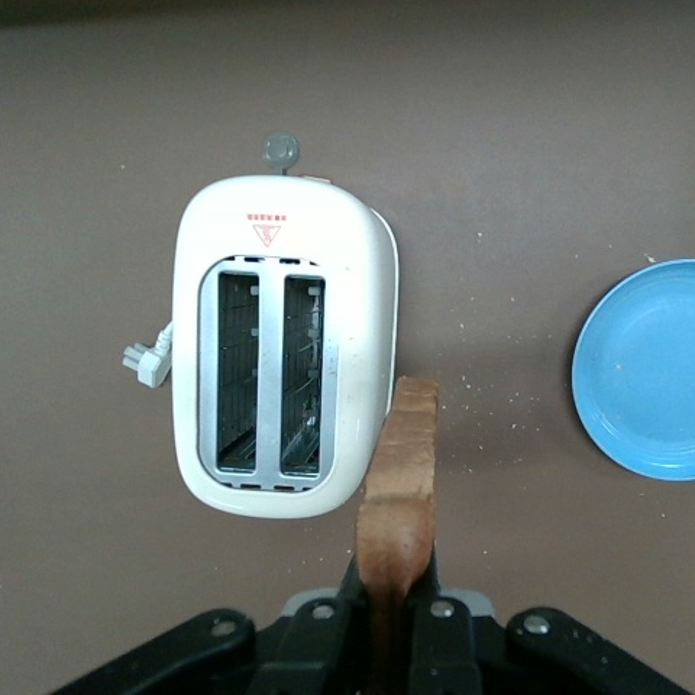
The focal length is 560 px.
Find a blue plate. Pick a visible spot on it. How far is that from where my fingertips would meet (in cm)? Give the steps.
Where the fingertips would meet: pixel (395, 566), depth ≈ 16.4 cm
Blue plate: pixel (684, 375), depth ≈ 50.8 cm
Ahead = object depth - fingertip depth = 50.8 - 16.4 = 34.4 cm
Right of the fingertips ≈ 24.1 cm
Down from the fingertips ≈ -4.2 cm
Distance = √(ahead² + right² + down²) = √(34.4² + 24.1² + (-4.2)²) = 42.2 cm
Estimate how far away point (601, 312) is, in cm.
49.0
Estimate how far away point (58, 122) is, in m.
0.485
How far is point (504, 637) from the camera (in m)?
0.112
